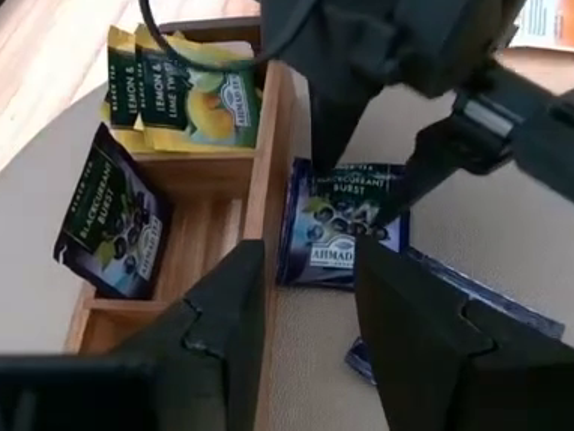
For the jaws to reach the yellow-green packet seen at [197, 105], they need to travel 4.6 centimetres left, 0.5 centimetres up and 15.1 centimetres forward.
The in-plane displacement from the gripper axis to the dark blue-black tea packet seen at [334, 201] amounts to 2.5 centimetres right and 4.5 centimetres down.
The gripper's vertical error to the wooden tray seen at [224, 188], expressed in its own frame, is 4.0 centimetres down.
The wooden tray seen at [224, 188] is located 15.9 centimetres from the end effector's fingertips.
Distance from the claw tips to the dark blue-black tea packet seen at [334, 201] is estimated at 15.2 centimetres.
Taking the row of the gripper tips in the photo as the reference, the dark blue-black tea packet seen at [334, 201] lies above it.
